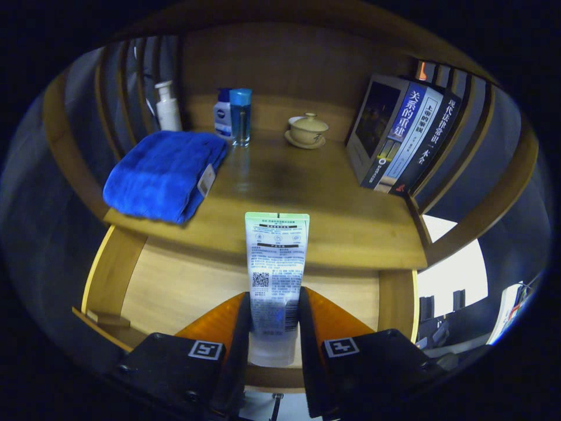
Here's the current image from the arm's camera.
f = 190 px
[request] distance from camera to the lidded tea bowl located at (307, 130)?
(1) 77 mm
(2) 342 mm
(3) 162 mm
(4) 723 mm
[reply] 2
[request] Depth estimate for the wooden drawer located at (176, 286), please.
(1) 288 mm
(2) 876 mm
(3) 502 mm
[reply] 1
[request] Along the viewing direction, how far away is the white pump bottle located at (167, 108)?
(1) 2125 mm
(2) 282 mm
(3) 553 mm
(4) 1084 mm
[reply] 2
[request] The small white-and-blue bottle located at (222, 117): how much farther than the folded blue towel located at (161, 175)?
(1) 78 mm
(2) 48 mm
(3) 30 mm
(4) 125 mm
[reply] 4
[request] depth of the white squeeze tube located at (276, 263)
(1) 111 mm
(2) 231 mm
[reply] 1
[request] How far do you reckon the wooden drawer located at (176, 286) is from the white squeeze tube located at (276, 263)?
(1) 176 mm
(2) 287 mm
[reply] 2
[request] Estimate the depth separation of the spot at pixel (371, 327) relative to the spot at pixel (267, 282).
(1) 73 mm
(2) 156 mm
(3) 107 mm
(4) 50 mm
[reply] 2
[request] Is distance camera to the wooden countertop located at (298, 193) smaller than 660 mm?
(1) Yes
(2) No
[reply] 1
